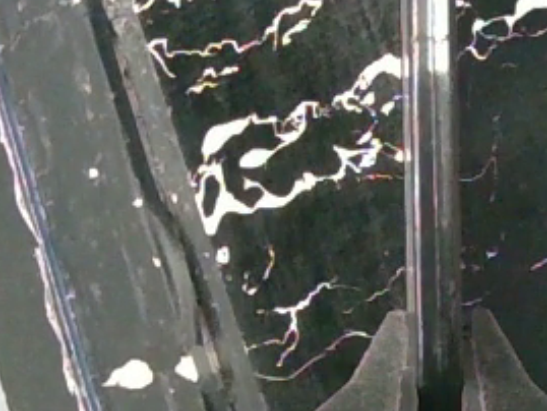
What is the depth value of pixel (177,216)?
38.3 cm
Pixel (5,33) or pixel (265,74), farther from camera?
Pixel (5,33)
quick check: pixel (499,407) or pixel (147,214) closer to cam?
Pixel (499,407)
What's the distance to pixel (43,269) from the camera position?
43.5 cm
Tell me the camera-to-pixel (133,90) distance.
39.6 cm
